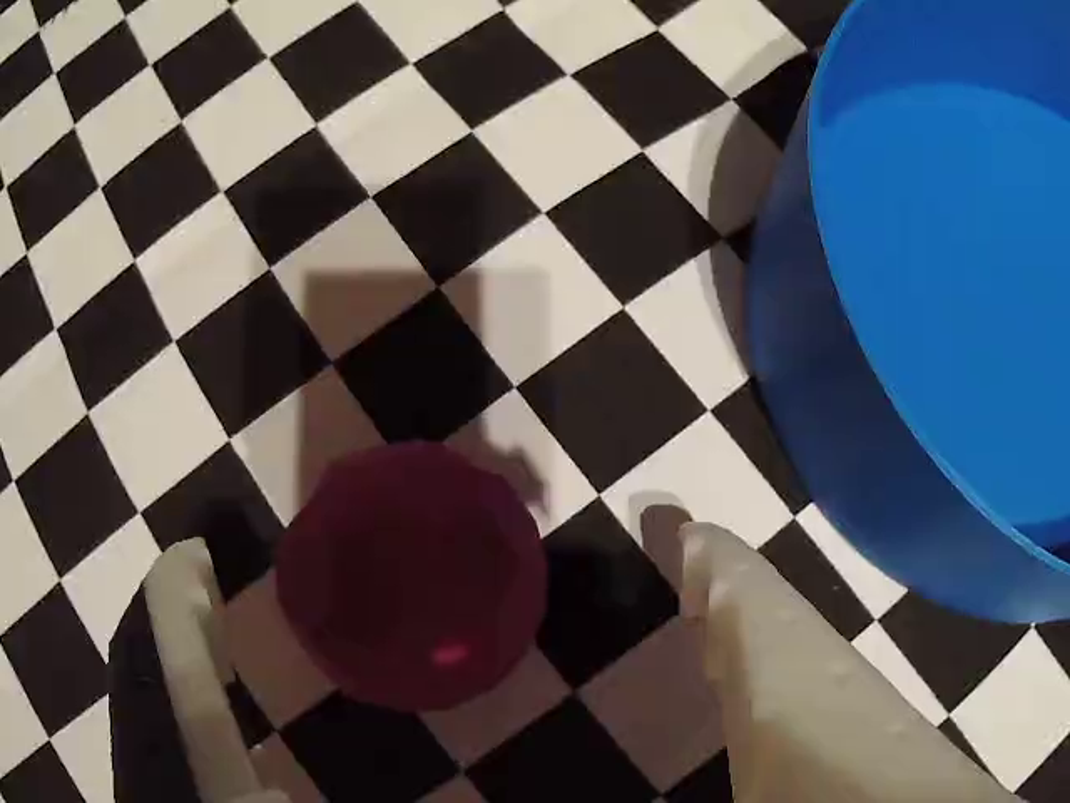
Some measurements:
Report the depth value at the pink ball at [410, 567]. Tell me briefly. Roughly 99 millimetres from the viewpoint.
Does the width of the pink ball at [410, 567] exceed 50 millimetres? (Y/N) N
